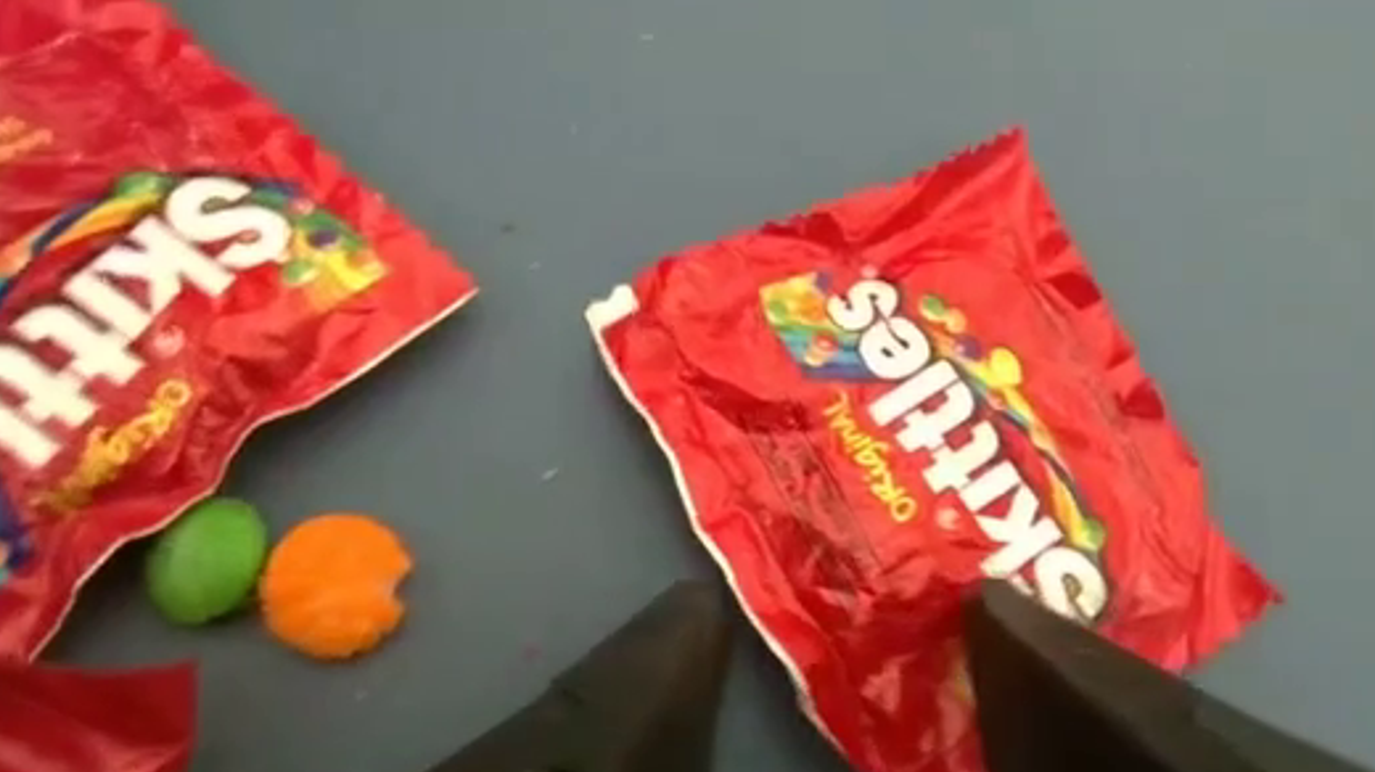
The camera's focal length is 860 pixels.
Input: Is a rightward move in the image the correct choice for getting from the orange-red candy at pixel (x=339, y=564) to the red candy packet at pixel (x=879, y=374)?
Output: yes
Input: To make the red candy packet at pixel (x=879, y=374)'s bounding box enclose the orange-red candy at pixel (x=339, y=564) as well, do you extend it on the left or right side?
Output: left
